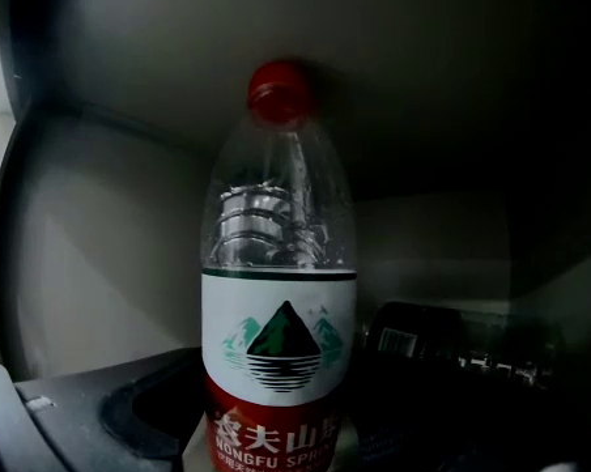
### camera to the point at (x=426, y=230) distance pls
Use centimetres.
About 24.3 centimeters.

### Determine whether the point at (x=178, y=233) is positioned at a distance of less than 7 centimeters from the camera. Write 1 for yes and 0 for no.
0

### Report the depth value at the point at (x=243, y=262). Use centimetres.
About 6.2 centimeters.

